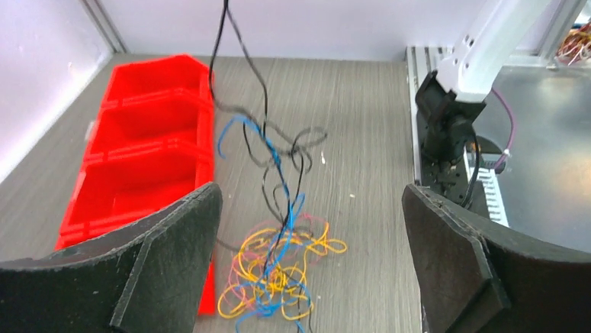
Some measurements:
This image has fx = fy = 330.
Prompt: Which way is the red plastic four-compartment bin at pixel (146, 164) from the fingertips, left or right, and how far?
Response: left by 267 mm

Prompt: In the direction the gripper is pointing, how far off is the red plastic four-compartment bin?
Response: 227 mm

